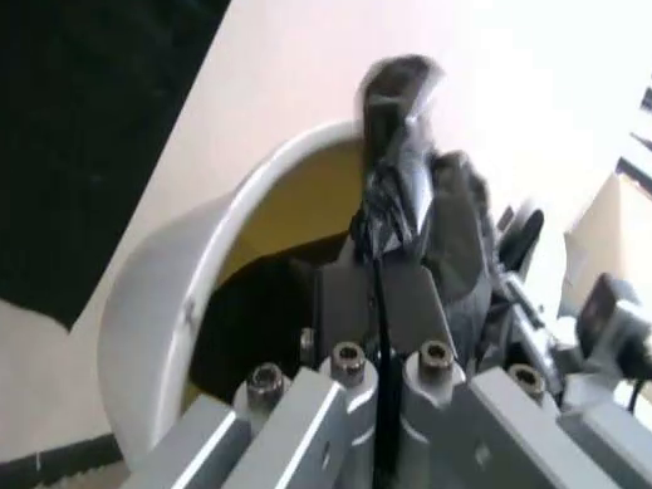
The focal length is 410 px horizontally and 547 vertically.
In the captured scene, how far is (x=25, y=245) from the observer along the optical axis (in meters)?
0.354

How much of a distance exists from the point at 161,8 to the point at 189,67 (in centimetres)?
4.0

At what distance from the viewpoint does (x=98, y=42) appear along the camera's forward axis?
1.009 ft

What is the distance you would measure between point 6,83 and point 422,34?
566 millimetres

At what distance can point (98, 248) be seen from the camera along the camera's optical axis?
1.247ft

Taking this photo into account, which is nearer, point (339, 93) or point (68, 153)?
point (68, 153)

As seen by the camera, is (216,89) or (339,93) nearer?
(216,89)

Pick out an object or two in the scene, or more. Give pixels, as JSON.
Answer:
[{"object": "trash bin", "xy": [170, 314]}]

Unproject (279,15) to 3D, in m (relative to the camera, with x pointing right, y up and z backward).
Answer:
(-0.053, 0.196, -0.468)

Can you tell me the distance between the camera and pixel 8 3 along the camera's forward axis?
272 mm

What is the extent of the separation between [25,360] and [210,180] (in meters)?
0.260

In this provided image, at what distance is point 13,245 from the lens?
351 mm

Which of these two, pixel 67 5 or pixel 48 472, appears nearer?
pixel 67 5

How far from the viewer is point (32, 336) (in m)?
0.453

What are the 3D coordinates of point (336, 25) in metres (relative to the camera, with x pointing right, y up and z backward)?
(0.014, 0.214, -0.533)

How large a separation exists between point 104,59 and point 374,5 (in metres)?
0.371

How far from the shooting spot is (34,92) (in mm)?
303

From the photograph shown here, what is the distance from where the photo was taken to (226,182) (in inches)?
21.27
